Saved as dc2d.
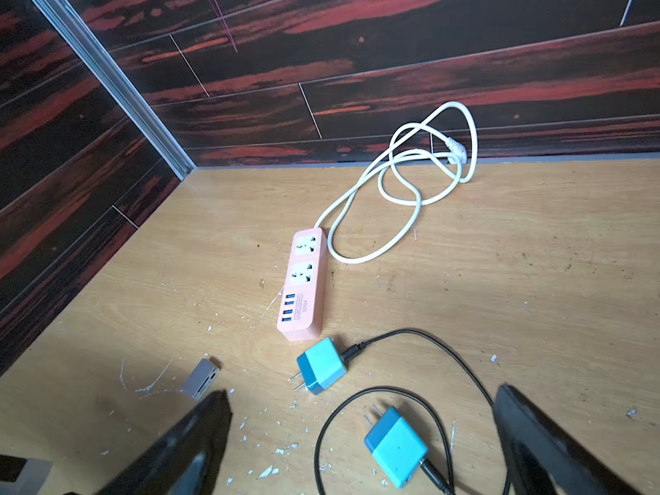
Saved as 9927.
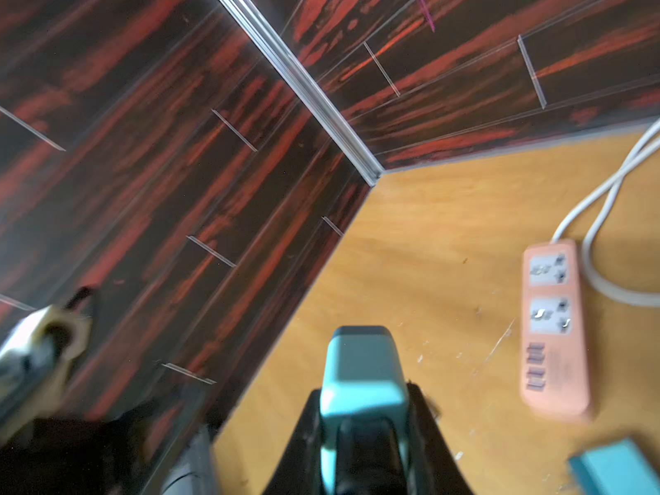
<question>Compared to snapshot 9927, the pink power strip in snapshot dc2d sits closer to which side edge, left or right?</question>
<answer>left</answer>
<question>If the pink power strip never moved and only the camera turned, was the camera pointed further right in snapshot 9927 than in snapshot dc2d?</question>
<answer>no</answer>
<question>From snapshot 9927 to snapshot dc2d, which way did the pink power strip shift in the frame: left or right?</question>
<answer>left</answer>
